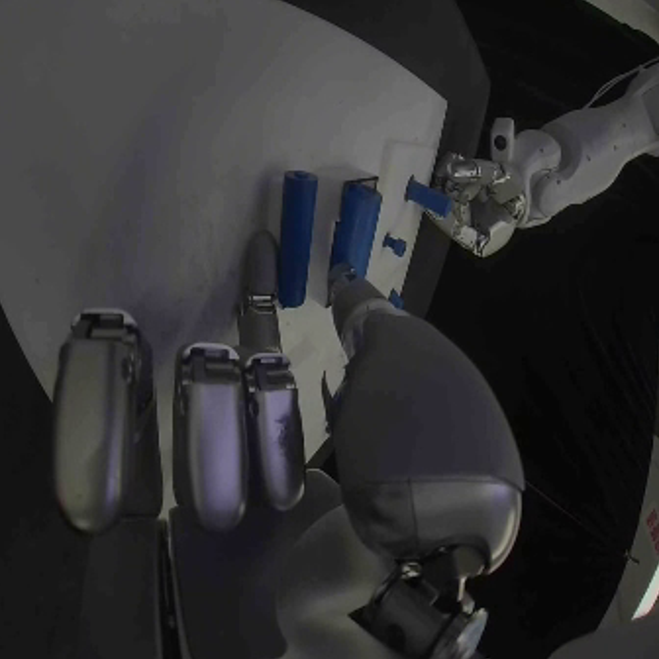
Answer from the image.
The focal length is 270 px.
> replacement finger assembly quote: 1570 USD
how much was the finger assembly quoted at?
1570 USD
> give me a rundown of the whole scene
A metallic robot hand reaches over a pale, curved-edge table with several blue parts on it, including upright-looking long pieces and smaller bits. A second, white robot arm with a metallic hand comes in from the right, near one of the blue parts. The surroundings are mostly dark.
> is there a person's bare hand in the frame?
No, only robot hands.
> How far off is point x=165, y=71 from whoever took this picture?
Close to 5.7 cm.
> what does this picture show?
A dim wrist-camera view of a robot hand near blue parts on a light table, with another robot arm at the right.
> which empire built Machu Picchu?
The Inca Empire
